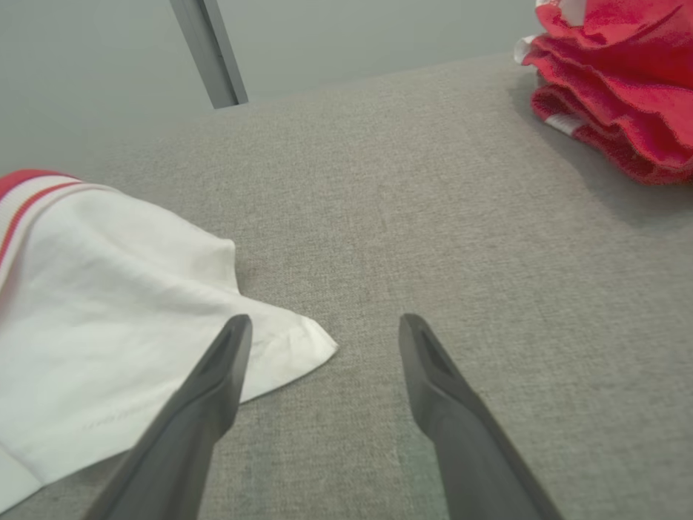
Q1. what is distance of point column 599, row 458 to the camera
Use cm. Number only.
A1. 11.0

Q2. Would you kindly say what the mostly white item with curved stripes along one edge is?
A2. It appears to be a piece of cloth, possibly a garment.

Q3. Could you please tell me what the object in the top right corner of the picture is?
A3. It is a crumpled or folded piece of fabric.

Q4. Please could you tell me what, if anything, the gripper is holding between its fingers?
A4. The gripper does not appear to be holding anything between its fingers.

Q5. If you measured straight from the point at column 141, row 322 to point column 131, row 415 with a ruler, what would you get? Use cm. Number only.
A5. 3.2

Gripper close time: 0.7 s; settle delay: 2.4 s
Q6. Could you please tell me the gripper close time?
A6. The gripper close time is 0.7 s.

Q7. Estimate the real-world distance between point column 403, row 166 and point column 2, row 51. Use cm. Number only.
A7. 72.6

